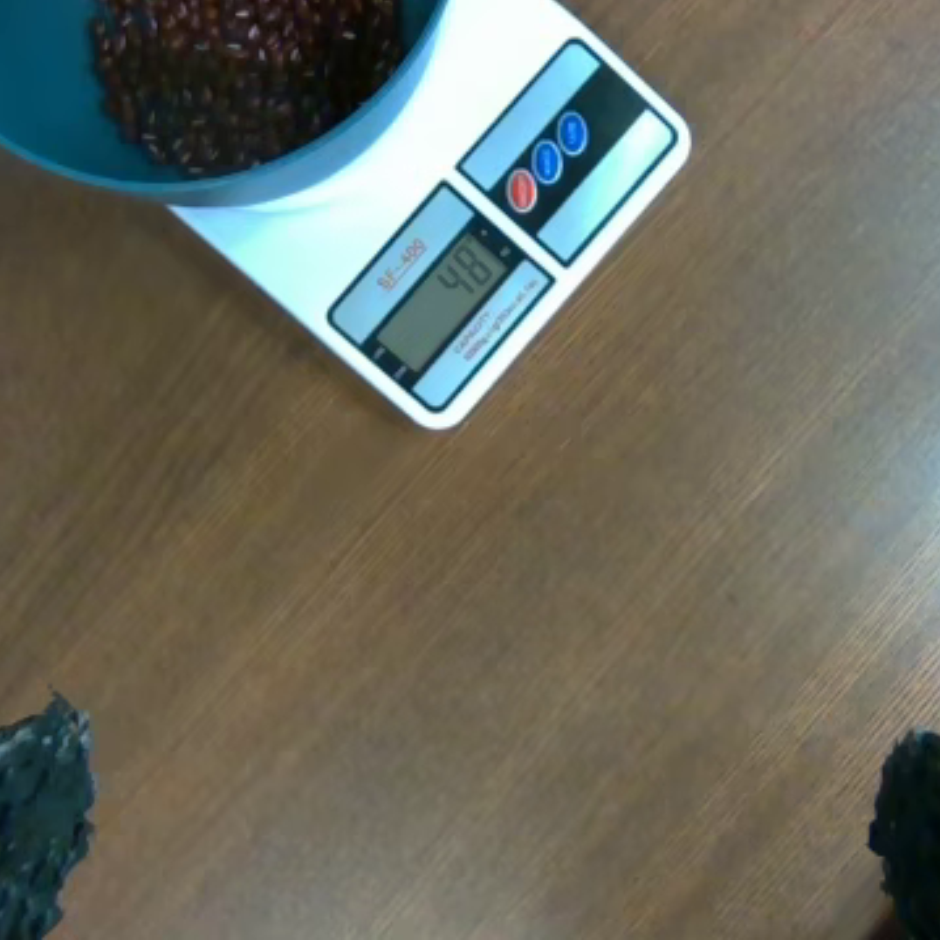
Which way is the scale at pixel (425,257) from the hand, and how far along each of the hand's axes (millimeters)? Left: 27 millimeters, then up: 4 millimeters, then forward: 246 millimeters
